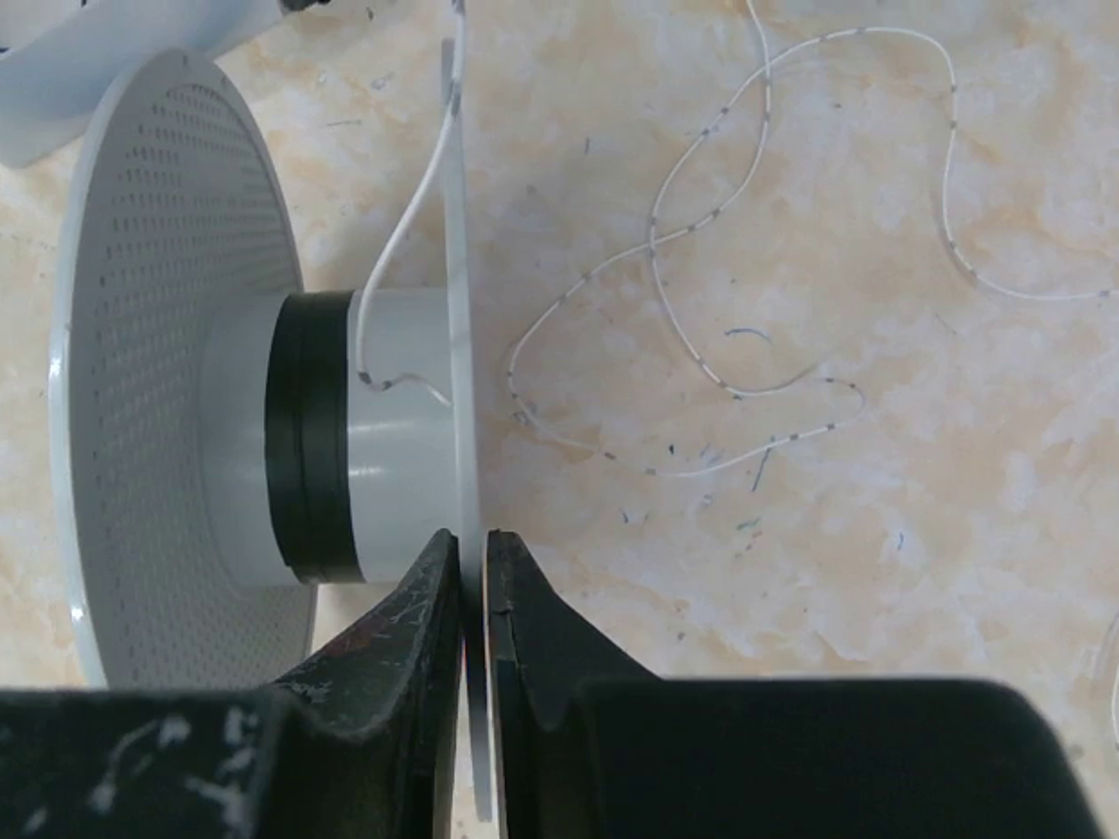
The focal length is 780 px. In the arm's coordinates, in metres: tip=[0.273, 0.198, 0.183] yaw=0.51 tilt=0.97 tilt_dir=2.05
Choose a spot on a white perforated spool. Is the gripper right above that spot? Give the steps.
White perforated spool: pixel (173, 234)
Spot straight below the gripper: (467, 530)
Offset right in the image: about -0.064 m
Offset up in the image: about 0.064 m
Image right, in the arm's axes = (cos(yaw), sin(yaw)) = (cos(0.51), sin(0.51)) = (0.873, 0.488)
Image up, in the arm's axes = (-sin(yaw), cos(yaw)) = (-0.488, 0.873)
Move = offset right * image right + offset up * image up = -0.064 * (0.873, 0.488) + 0.064 * (-0.488, 0.873) = (-0.087, 0.025) m
New position = tip + move = (0.273, 0.198) + (-0.087, 0.025) = (0.186, 0.223) m
Distance to move = sqrt((-0.087)^2 + 0.025^2) = 0.091 m
Lined up (within 0.02 m)? 0.091 >= 0.02, so no
